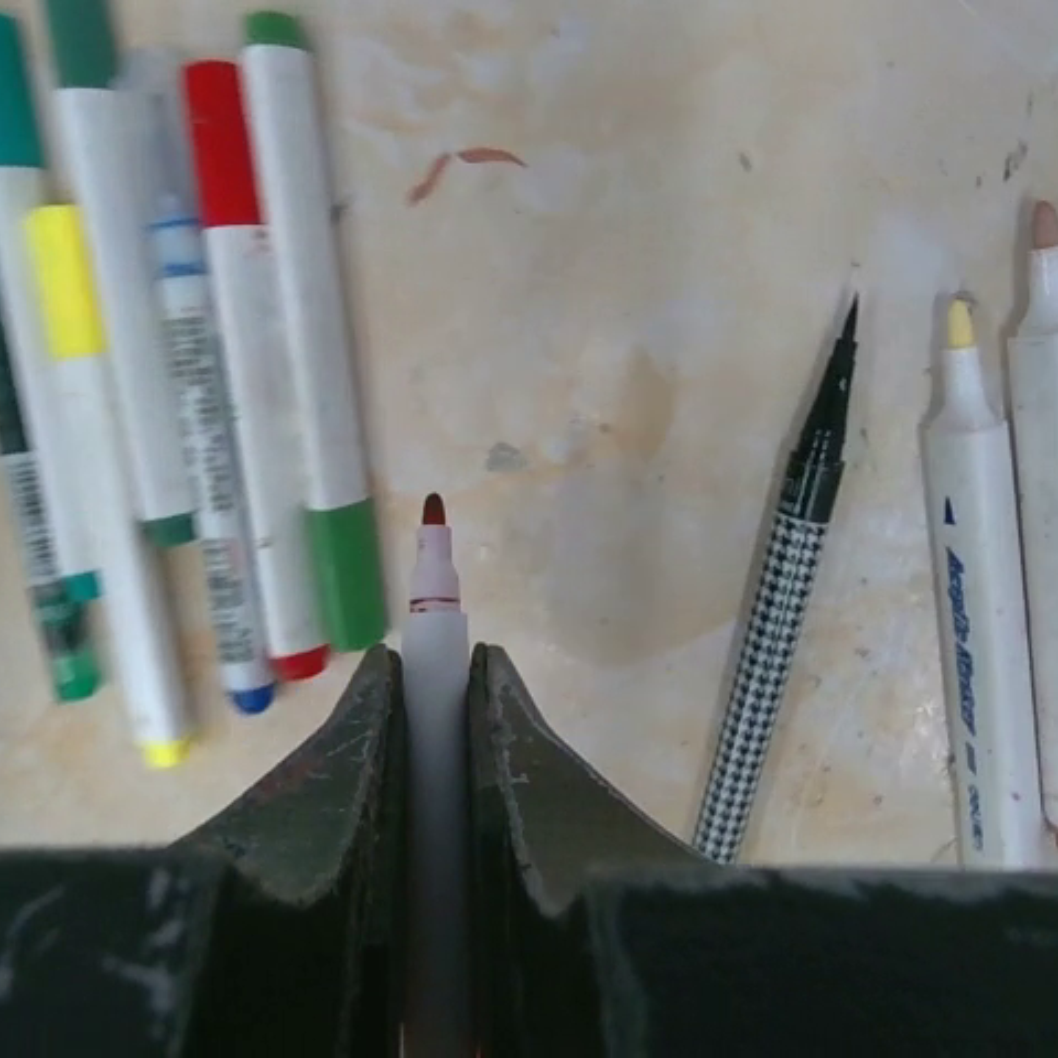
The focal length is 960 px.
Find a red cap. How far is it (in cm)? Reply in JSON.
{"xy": [214, 100], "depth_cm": 17.8}
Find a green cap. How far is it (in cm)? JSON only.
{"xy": [7, 148], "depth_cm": 19.3}
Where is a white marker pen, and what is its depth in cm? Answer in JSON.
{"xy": [962, 435], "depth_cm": 15.4}
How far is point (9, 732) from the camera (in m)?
0.238
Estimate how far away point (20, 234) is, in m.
0.195
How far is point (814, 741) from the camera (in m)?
0.182
